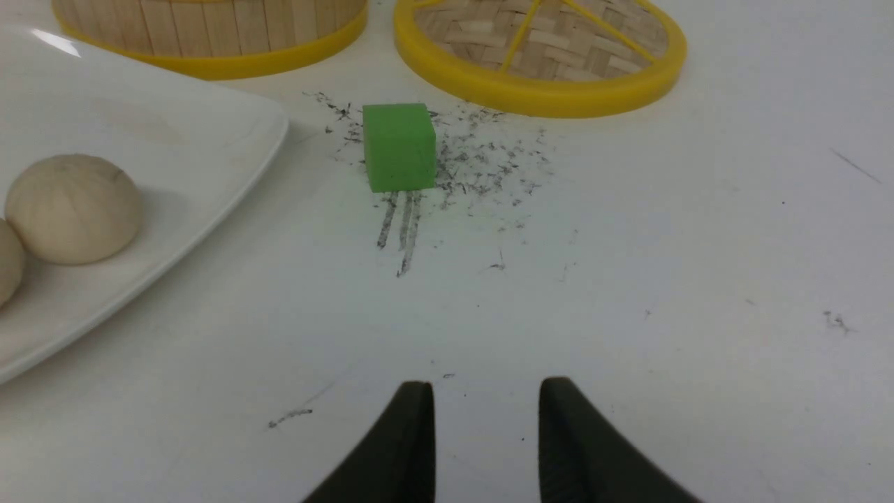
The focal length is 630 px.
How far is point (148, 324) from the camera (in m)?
0.268
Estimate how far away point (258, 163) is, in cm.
32.5
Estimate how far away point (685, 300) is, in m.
0.300
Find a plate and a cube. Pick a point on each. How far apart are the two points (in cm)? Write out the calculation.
Plate: at (191, 133), depth ≈ 36.0 cm
Cube: at (399, 130), depth ≈ 33.0 cm
Gap in the image plane ≈ 12.1 cm
Depth gap = 36.0 − 33.0 = 3.0 cm
Distance = √(gap in the image plane² + depth gap²) = √(12.1² + 3.0²) = 12.5 cm
